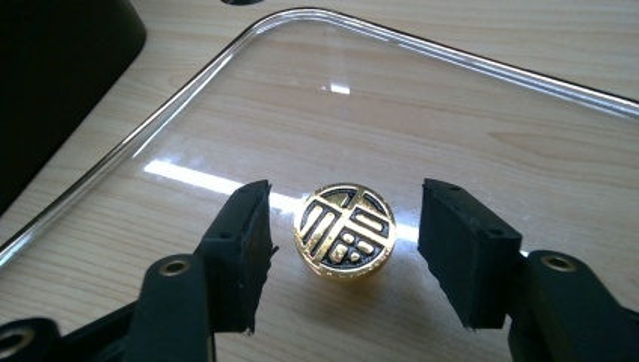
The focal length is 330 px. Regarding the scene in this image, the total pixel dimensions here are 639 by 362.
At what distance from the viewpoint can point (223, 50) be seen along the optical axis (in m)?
0.20

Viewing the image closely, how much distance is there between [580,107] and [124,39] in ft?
0.83

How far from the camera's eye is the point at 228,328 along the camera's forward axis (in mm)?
71

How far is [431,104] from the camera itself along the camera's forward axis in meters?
0.17

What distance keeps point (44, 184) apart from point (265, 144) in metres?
0.12

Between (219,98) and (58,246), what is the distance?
10.5cm

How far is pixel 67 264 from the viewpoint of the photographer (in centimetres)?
14.2

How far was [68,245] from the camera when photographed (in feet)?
0.48

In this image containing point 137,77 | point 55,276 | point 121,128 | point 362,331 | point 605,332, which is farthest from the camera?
point 137,77

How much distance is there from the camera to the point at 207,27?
221 millimetres

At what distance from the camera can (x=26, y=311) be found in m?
0.13

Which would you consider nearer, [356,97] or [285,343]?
[285,343]

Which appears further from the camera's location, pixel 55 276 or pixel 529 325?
pixel 55 276

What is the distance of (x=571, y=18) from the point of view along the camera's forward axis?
0.613 ft

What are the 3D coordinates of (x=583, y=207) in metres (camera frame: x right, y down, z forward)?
(0.106, 0.011, 0.130)

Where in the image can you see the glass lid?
[226,97]

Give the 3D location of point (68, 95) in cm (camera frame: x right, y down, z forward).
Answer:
(-13.5, -4.6, 17.5)

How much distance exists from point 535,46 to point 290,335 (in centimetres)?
19.3
